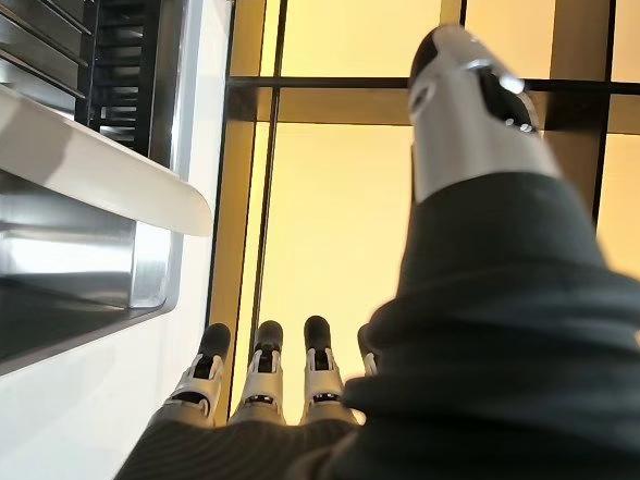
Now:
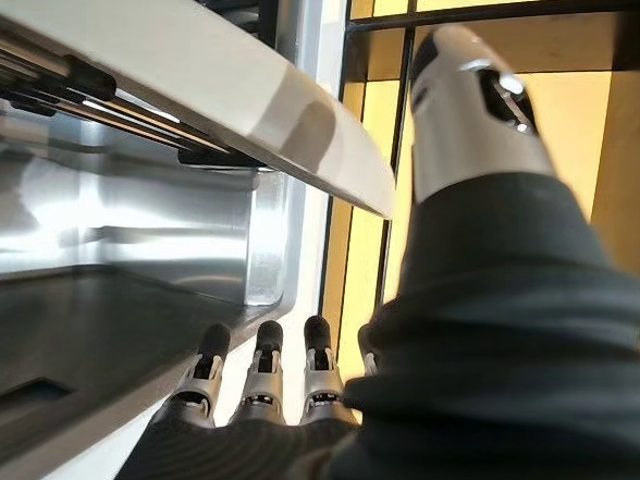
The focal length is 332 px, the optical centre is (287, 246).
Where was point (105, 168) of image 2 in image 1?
[2, 187]
